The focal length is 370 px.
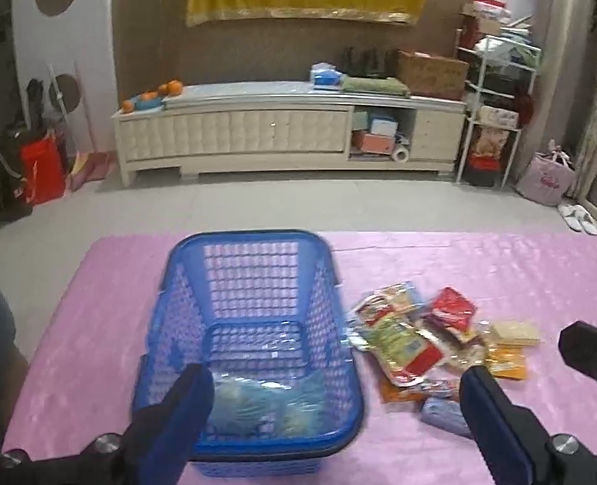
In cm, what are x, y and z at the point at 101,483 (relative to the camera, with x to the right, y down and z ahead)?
(-4.3, 4.9, 5.8)

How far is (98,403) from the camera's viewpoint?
35.6 cm

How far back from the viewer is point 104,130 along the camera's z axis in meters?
1.807

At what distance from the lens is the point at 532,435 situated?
6.1cm

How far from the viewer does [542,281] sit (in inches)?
21.37

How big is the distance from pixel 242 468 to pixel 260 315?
0.217 m

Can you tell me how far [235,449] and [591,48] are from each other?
2.252 meters

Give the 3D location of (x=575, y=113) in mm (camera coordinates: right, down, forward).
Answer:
(1486, -750, 1521)

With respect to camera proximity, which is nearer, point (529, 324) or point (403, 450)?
point (403, 450)

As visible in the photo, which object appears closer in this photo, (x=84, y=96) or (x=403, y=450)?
(x=403, y=450)

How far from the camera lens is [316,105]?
1557 mm

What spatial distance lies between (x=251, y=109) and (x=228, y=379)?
4.681 ft

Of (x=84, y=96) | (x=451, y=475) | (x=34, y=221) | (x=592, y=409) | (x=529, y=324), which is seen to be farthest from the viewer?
(x=84, y=96)

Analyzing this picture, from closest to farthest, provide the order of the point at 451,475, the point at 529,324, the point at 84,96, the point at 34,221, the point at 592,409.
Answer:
the point at 451,475, the point at 592,409, the point at 529,324, the point at 34,221, the point at 84,96

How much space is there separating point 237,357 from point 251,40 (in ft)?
5.576

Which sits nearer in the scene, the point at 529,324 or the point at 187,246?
the point at 187,246

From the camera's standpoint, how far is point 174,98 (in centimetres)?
150.0

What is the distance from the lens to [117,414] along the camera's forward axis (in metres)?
0.347

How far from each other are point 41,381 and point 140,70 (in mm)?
1788

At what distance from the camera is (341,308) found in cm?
32.8

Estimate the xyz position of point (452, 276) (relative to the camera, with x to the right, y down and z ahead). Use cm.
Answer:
(24.4, 5.2, 55.3)

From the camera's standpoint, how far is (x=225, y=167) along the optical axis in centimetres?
169.2

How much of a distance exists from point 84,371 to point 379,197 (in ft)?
4.686
